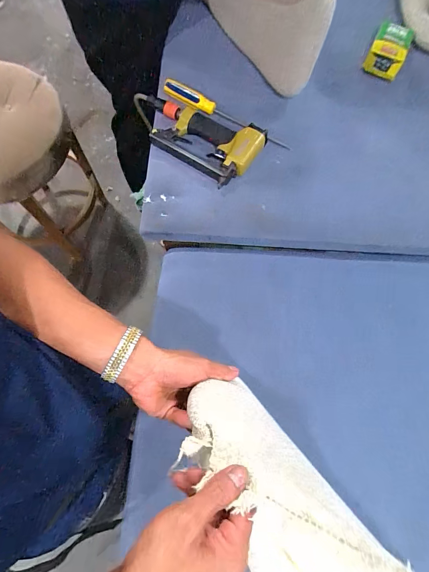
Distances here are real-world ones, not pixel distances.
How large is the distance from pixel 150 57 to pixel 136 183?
17.66 inches

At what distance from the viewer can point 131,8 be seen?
69.9cm

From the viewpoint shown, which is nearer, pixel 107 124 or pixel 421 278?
pixel 421 278

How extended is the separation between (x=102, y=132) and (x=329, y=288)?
1.549 metres

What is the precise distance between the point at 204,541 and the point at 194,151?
595mm

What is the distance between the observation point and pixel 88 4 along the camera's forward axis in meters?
0.738

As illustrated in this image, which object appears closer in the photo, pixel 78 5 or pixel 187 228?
pixel 187 228

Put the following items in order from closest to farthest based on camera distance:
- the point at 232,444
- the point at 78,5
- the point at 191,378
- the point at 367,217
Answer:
the point at 232,444 < the point at 191,378 < the point at 367,217 < the point at 78,5

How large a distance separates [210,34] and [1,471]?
3.021 ft

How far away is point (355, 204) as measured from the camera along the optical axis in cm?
58.0

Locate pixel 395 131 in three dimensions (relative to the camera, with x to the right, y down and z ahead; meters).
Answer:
(0.369, -0.315, 0.638)

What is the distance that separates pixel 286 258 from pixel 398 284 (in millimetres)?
215

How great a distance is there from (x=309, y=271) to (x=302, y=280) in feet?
0.078

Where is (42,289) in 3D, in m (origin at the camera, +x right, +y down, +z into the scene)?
(-0.173, 0.003, 0.316)

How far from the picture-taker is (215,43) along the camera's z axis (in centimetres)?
75.7

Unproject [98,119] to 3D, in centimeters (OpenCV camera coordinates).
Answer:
(-61.7, -88.3, 165.8)

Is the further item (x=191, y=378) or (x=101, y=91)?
(x=101, y=91)

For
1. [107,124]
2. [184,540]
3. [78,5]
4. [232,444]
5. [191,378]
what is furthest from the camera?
[107,124]

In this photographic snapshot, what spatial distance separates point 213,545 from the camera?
0.230 metres

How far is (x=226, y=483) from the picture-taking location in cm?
25.6

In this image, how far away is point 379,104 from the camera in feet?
2.150

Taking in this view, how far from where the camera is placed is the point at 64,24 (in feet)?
6.310

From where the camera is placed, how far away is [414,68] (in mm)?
670
